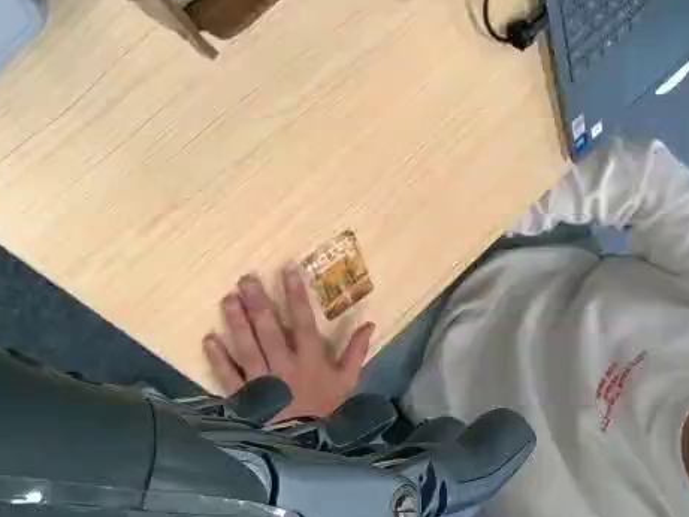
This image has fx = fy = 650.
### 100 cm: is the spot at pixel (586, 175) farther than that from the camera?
no

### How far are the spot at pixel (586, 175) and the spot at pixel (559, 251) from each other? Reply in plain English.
Roughly 11.0 cm.

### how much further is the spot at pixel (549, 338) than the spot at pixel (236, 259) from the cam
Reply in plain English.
By about 21.5 cm.

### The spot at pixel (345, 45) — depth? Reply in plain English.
46.1 cm, roughly.

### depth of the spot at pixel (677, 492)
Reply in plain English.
I'd say 59.3 cm.

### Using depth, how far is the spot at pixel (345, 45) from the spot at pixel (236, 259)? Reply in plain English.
Somewhere around 18.0 cm.

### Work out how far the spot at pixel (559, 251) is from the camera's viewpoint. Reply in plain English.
Looks like 79.3 cm.

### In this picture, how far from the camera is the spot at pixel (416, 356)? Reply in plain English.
It's about 87.0 cm away.

